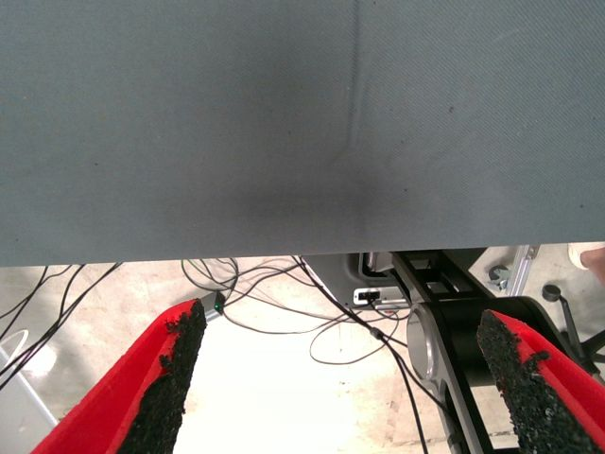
Query: Is the gap between the camera and the surface at (x=131, y=80) smaller than 8 cm? Reply YES or NO.
Result: NO.
Query: Do you think the surface at (x=536, y=48) or the surface at (x=170, y=222) is closer to the camera?
Result: The surface at (x=536, y=48).
Query: Compare the surface at (x=462, y=173) with the surface at (x=34, y=110): which one is closer to the camera?
Result: The surface at (x=34, y=110).
Query: I want to know how far the surface at (x=527, y=241) is from the camera. Answer in cm. No need to be exact.
Result: 23 cm.
Query: the depth at the surface at (x=9, y=112), in cm? No need to be exact.
Result: 16 cm.
Query: If I drew a straight line from the surface at (x=131, y=80) to the surface at (x=536, y=48), how long would it be, in cm? No need to be exact.
Result: 18 cm.
Query: How much is the distance from the surface at (x=462, y=173) to the surface at (x=170, y=222), in cm? No need to be exact.
Result: 16 cm.
Query: Next, the distance between the surface at (x=34, y=110) and the surface at (x=9, y=112). Answer in cm. No need to be exact.
Result: 1 cm.
